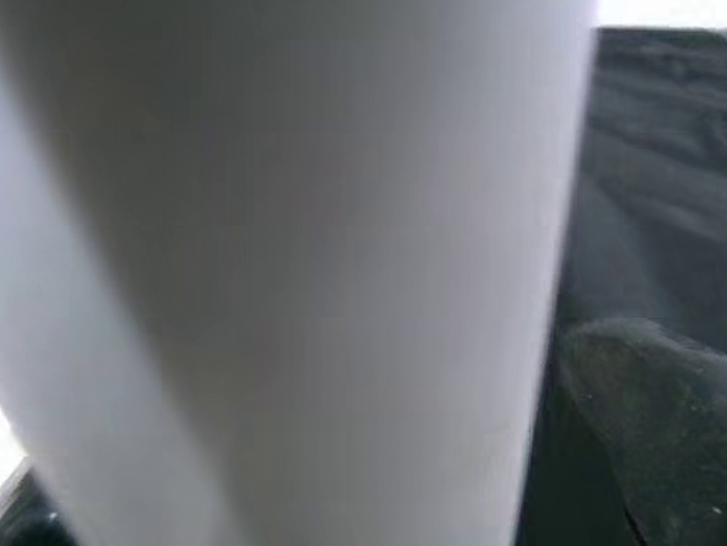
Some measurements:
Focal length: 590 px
Quick one: the point at (x=117, y=38) nearer the lens than the leg near (x=290, y=237)? Return a boolean. true
Report the point-to-point distance between the point at (x=257, y=292) and the leg near (x=290, y=237). (Unit: mm) Reply in plain English. Roughly 9 millimetres.
Range to the point at (x=257, y=292), in mm? Reply in plain English. It's 85 millimetres away.
Please report the distance between the lens and the point at (x=377, y=175). (Unit: mm) Reply in plain English. 67 millimetres or so.
Using depth, how far is the point at (x=342, y=94) from the point at (x=117, y=38), in mm? Reply in plain English. My estimate is 28 millimetres.
How far off is the point at (x=264, y=395) from whoever took this picture, in mm? Reply in plain English. 87 millimetres.
How far does the camera sit from the point at (x=342, y=94), in mm? Reply in plain English. 77 millimetres or so.
